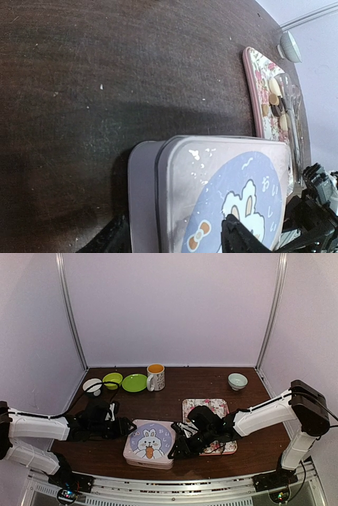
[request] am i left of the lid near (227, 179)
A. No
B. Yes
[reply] B
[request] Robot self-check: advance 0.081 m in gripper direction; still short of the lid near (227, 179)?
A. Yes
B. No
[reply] B
